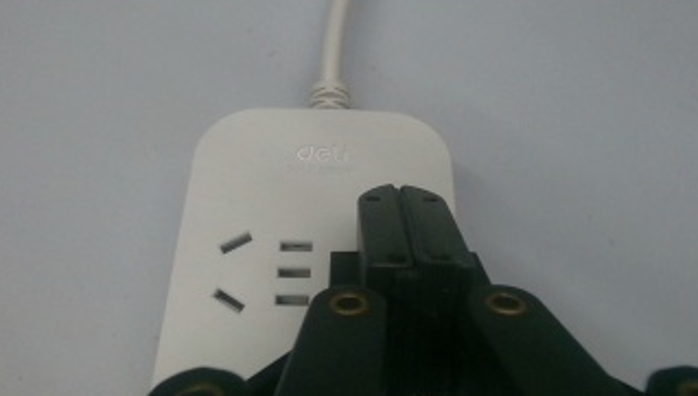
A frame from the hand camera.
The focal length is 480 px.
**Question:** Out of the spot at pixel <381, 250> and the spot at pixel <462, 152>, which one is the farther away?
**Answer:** The spot at pixel <462, 152>.

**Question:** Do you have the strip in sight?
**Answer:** Yes.

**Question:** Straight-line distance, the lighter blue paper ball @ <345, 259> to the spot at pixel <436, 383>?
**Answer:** Not found.

